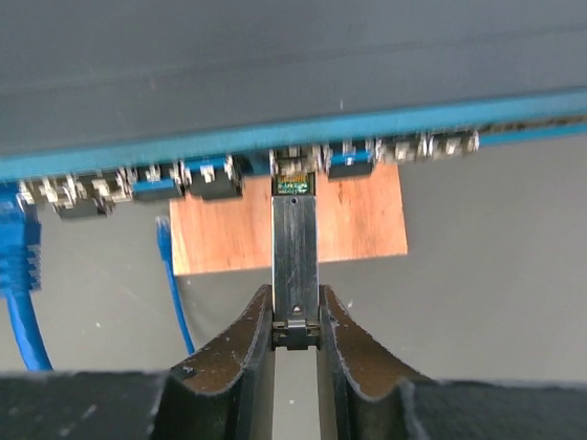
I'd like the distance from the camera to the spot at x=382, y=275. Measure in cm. 40 cm
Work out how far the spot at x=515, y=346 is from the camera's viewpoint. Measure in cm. 39 cm
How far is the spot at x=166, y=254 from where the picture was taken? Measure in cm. 39 cm
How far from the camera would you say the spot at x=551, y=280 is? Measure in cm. 40 cm
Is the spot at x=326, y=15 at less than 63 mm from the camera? No
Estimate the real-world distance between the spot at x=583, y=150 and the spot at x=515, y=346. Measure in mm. 217 mm
